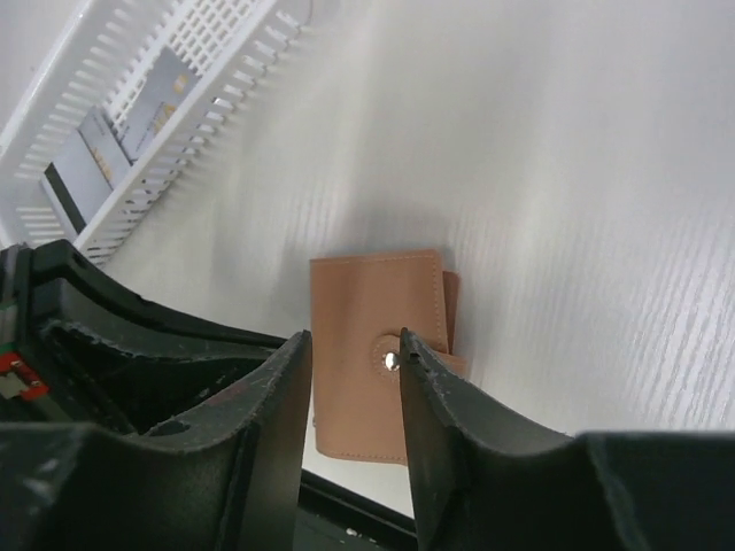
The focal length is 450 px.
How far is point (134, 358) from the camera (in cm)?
16.9
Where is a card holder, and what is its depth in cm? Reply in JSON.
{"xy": [369, 297], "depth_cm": 22.0}
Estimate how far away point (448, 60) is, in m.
0.21
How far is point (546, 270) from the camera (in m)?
0.20
